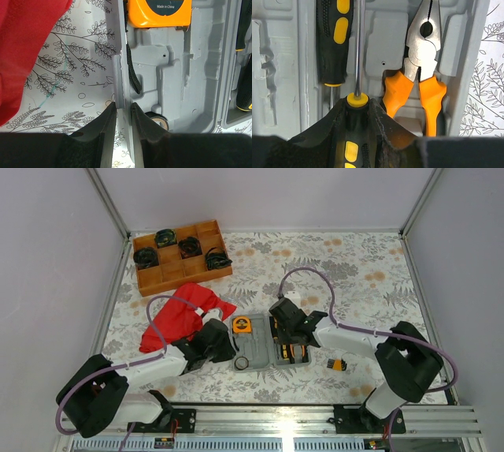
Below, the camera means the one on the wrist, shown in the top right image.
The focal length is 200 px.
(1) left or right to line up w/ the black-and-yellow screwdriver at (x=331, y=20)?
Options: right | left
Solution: left
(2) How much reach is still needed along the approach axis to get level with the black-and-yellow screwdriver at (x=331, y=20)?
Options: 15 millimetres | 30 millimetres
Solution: 30 millimetres
